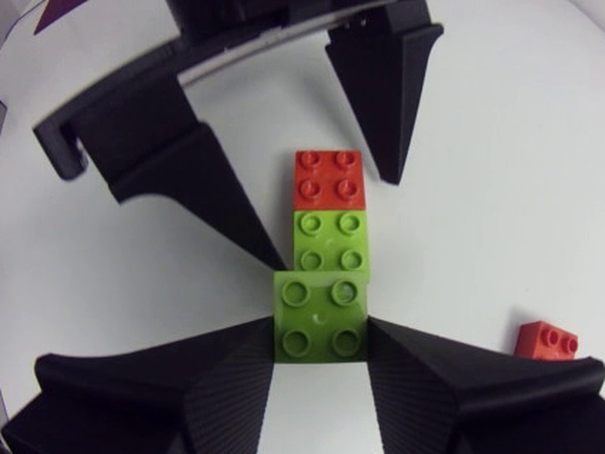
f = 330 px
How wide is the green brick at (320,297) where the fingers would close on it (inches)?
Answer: 1.2in.
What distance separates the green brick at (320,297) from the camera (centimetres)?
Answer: 10.5cm.
